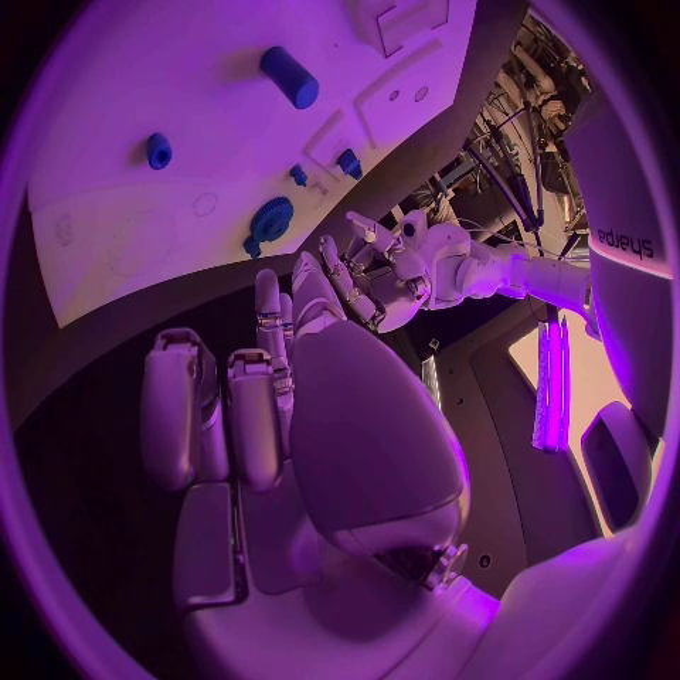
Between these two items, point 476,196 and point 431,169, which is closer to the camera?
point 431,169

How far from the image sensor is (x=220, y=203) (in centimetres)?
14.4

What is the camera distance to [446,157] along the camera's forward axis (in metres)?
0.435

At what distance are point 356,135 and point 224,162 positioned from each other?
15.2cm

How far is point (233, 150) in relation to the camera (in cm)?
10.8

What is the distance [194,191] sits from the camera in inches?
4.39

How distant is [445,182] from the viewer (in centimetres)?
104.8

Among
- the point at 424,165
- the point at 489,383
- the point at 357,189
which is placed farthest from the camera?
the point at 489,383

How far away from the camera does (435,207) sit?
1.330 metres

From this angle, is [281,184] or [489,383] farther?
[489,383]

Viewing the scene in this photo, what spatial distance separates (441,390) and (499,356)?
2.984 ft

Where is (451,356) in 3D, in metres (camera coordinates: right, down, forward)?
(1.720, 0.205, 2.511)

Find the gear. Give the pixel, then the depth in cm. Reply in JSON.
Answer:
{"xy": [269, 217], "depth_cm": 20.3}

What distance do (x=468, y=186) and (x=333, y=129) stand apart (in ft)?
5.422

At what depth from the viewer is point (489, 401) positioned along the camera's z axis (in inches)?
67.31

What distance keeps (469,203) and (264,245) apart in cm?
164.3

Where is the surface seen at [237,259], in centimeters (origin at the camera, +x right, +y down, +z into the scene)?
(-14.3, -9.3, 24.9)

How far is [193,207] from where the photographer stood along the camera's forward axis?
12.2cm
